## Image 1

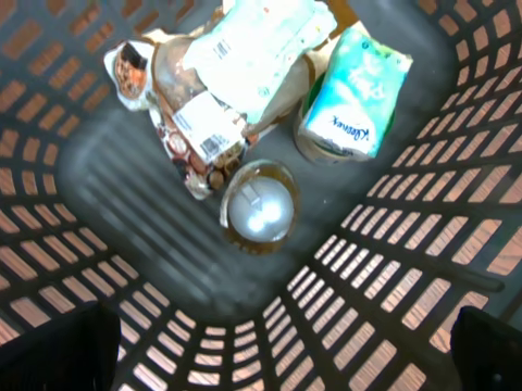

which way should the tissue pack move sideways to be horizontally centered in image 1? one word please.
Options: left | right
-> left
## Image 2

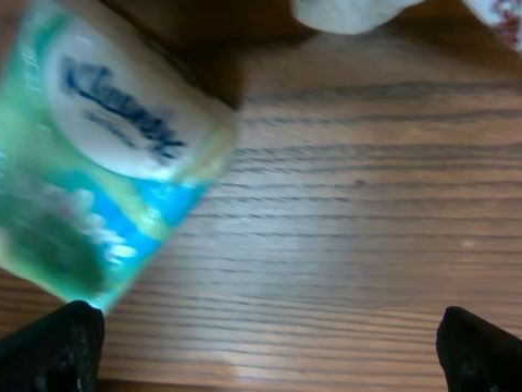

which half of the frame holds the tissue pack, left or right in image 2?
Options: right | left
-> left
